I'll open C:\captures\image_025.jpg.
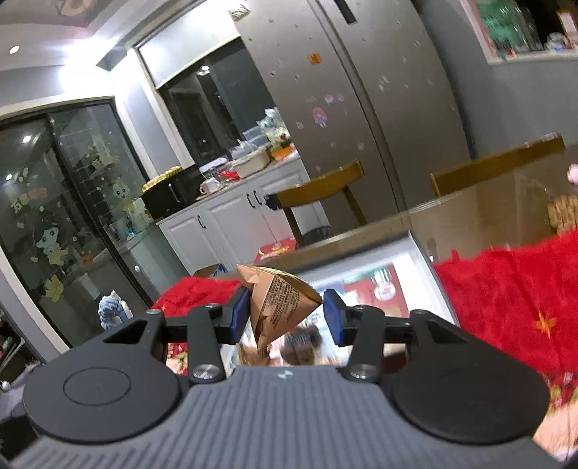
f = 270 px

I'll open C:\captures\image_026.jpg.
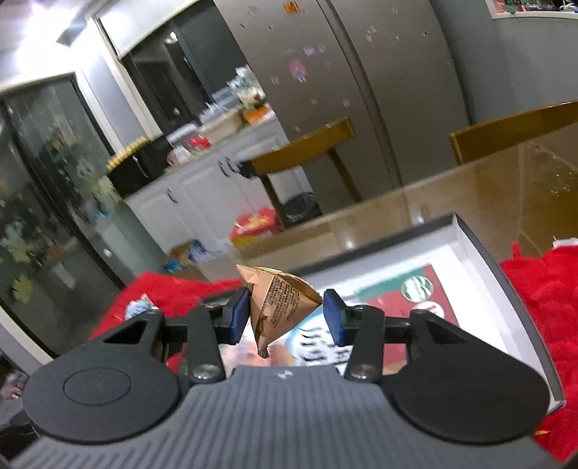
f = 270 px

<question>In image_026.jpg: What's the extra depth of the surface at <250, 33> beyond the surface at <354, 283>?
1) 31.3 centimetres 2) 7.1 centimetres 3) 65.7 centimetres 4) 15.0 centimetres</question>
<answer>3</answer>
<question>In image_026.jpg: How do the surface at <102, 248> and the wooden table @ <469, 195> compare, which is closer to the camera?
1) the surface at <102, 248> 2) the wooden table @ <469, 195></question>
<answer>2</answer>
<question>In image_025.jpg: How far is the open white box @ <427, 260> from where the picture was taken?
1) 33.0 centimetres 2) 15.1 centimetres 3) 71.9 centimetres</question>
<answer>1</answer>
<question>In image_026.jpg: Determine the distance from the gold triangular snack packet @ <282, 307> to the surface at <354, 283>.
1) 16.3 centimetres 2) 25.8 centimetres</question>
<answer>1</answer>
